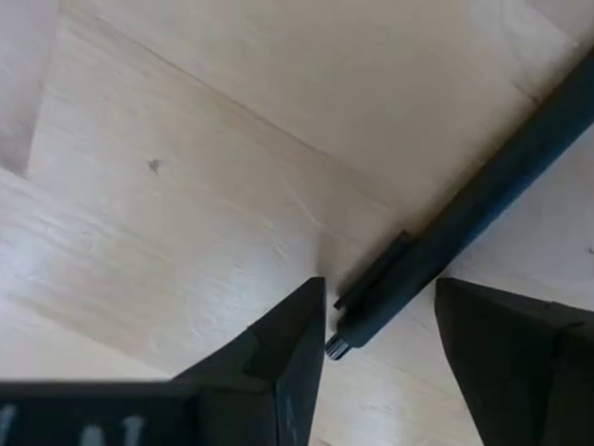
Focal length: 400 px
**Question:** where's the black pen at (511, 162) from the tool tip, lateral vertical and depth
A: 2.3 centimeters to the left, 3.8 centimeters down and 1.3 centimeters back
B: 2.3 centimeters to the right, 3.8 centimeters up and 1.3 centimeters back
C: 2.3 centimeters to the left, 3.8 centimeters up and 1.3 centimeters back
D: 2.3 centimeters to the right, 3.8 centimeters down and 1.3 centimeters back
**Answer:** B: 2.3 centimeters to the right, 3.8 centimeters up and 1.3 centimeters back

